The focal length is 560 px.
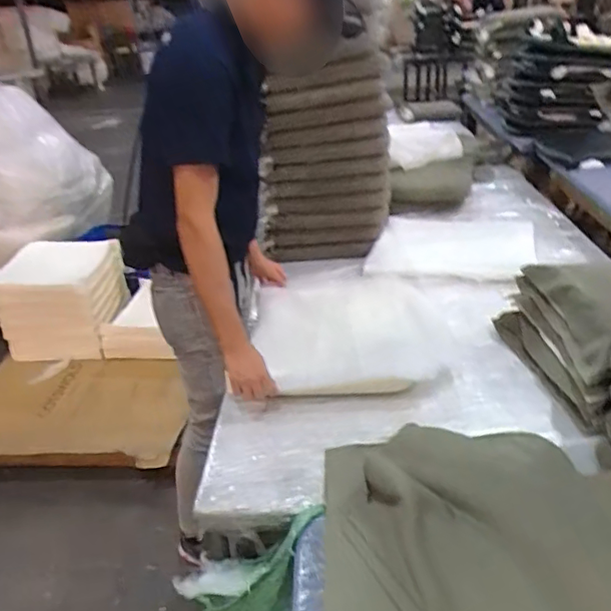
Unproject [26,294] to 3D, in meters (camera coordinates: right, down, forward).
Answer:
(-1.193, -0.045, 2.405)

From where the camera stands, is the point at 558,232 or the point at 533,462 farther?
the point at 558,232

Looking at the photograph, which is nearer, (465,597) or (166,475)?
(465,597)

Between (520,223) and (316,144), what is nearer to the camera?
(316,144)

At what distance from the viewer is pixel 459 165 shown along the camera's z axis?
2.410 metres

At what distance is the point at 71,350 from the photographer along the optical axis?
243.3 cm

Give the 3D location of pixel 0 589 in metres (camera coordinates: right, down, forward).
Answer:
(-0.898, 0.836, 1.656)

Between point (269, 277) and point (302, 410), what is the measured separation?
623mm

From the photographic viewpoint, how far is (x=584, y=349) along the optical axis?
1176mm

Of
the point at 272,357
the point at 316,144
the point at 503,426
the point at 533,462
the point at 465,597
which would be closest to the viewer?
the point at 465,597

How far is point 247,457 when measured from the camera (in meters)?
1.148

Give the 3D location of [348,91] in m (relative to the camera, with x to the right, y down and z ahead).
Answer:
(0.125, -0.629, 1.656)

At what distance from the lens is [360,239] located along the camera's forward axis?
201.9 cm

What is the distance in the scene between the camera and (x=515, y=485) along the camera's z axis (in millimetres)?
987

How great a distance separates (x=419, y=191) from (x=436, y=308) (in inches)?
32.51

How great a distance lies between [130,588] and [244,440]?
0.737 metres

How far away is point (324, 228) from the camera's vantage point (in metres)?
2.013

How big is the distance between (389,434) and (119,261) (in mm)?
1935

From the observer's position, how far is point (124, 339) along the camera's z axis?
7.968 ft

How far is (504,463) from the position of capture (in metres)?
1.055

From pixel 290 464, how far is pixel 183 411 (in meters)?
1.173

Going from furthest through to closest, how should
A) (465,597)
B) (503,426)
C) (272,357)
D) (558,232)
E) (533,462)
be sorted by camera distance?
(558,232) → (272,357) → (503,426) → (533,462) → (465,597)

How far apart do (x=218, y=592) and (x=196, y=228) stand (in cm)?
70.3
